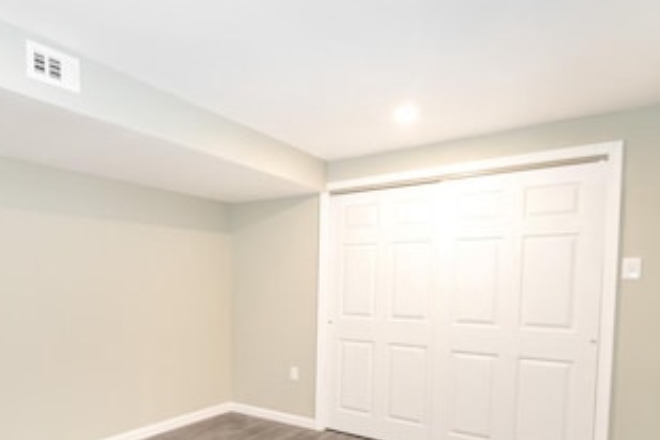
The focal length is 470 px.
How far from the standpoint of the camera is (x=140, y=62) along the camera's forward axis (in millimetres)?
2301

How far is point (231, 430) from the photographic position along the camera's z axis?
3827mm

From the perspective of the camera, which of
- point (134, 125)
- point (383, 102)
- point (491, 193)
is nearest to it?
point (134, 125)

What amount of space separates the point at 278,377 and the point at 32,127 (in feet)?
9.91

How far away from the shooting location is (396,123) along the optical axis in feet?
11.5

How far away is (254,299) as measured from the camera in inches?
176

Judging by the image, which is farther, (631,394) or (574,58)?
(631,394)

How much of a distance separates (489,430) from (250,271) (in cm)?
236

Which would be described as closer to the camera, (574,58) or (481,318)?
(574,58)

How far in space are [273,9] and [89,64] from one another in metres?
0.91

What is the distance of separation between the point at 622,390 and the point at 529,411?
509mm

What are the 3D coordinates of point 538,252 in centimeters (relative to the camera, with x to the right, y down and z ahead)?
(127, 28, 357)

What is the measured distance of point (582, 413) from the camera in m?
3.31

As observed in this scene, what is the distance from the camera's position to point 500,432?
348cm

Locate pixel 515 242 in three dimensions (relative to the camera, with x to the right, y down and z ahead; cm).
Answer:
(115, 21, 363)

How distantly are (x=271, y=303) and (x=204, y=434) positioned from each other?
1364 millimetres

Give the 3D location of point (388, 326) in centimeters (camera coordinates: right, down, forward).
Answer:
(41, 90, 396)

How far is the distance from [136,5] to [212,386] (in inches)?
134

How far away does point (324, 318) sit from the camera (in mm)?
4166

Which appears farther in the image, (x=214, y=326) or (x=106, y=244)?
(x=214, y=326)

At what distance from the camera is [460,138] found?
3.92m

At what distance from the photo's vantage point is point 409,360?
3.87 metres

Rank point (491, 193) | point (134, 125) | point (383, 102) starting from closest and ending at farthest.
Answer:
point (134, 125), point (383, 102), point (491, 193)
